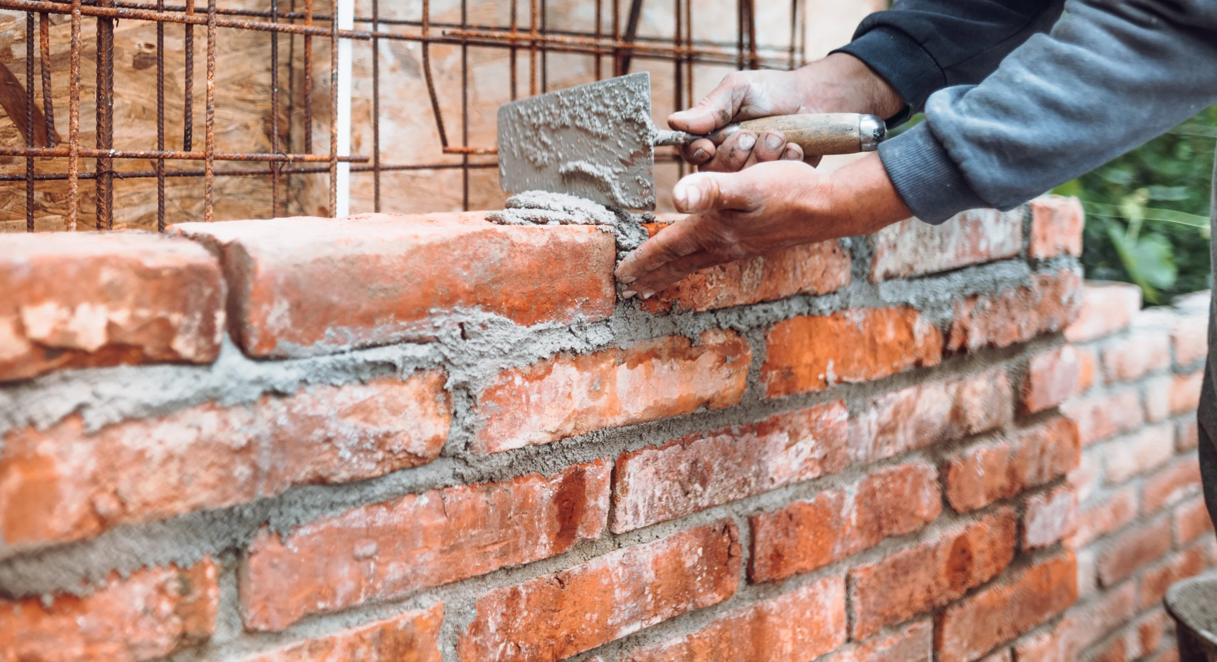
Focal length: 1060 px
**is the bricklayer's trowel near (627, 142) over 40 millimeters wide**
yes

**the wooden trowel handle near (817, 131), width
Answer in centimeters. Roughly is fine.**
3 centimeters

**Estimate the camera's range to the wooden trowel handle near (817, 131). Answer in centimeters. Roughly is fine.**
75 centimeters

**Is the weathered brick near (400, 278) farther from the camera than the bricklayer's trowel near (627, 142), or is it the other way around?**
the bricklayer's trowel

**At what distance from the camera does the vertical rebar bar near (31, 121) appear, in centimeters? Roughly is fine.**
84 centimeters

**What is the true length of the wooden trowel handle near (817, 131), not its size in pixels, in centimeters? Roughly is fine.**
12 centimeters

